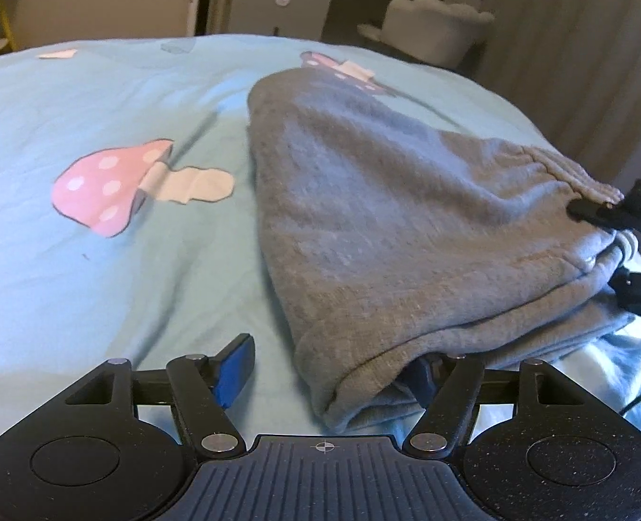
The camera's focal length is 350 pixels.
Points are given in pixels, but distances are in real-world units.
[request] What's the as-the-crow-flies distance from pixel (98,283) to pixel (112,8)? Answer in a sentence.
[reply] The distance is about 71.5 inches.
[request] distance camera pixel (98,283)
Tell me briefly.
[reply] Somewhere near 6.9 inches.
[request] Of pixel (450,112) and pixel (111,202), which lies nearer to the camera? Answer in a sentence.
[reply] Pixel (111,202) is closest.
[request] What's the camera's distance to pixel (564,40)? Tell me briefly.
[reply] 35.8 inches or so.
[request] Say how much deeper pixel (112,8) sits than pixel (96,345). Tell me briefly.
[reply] by 40.1 inches
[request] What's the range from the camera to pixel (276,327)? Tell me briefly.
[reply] Depth: 7.2 inches.
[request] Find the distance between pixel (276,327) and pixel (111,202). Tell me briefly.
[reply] Estimated: 5.7 inches.
